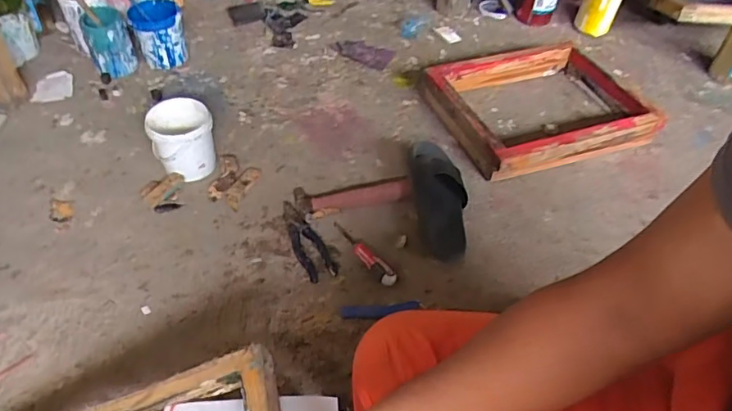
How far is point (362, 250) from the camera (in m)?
0.969
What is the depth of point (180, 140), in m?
1.020
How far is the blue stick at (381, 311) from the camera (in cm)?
91.0
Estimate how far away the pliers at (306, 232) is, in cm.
100.0
